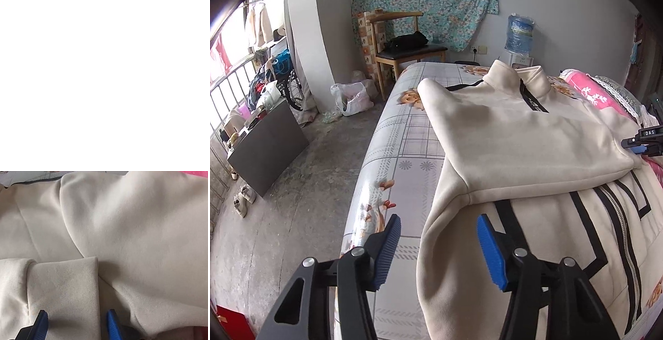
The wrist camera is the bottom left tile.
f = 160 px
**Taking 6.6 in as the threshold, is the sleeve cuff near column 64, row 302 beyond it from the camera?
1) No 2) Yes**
1

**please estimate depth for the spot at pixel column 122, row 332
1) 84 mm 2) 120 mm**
1

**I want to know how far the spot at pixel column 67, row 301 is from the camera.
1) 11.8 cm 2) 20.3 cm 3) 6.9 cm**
1

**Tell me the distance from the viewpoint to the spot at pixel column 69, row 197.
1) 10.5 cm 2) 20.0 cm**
2

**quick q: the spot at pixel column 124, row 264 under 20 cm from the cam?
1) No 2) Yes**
2

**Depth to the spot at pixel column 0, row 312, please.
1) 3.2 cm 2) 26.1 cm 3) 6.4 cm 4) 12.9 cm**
4

